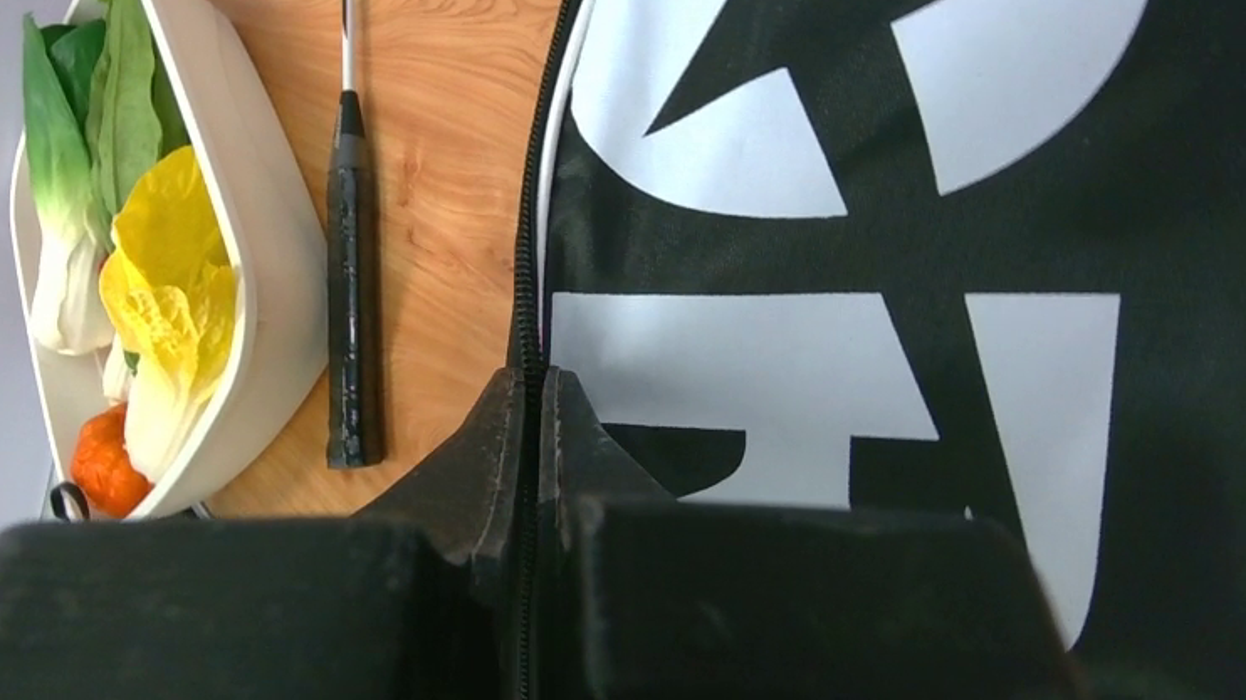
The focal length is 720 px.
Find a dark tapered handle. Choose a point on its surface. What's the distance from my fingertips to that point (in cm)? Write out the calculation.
Where the fingertips would meet: at (504, 387), depth ~ 14.9 cm
Dark tapered handle: at (355, 353), depth ~ 38.7 cm
Forward = object depth - fingertip depth = 38.7 - 14.9 = 23.8 cm
Right of the fingertips ~ -9.0 cm
Down from the fingertips ~ 1.1 cm
Total distance = sqrt(forward**2 + right**2 + down**2) = sqrt(23.8**2 + (-9.0)**2 + 1.1**2) = 25.5 cm
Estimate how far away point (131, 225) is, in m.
0.35
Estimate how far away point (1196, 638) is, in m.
0.15
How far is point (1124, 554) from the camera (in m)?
0.16
